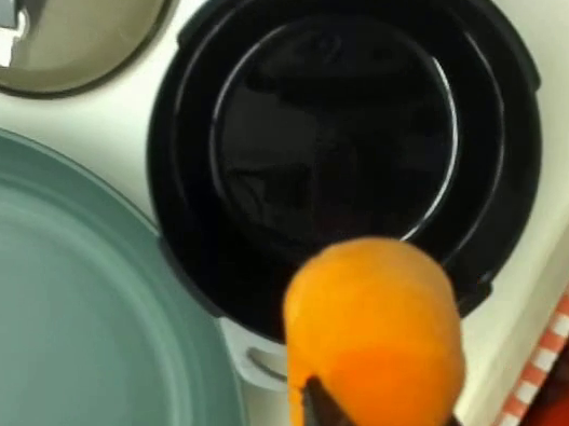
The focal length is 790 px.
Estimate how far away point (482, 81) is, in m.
0.243
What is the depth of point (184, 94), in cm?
23.8
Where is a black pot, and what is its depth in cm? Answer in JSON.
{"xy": [344, 118], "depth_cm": 29.1}
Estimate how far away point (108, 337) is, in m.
0.341
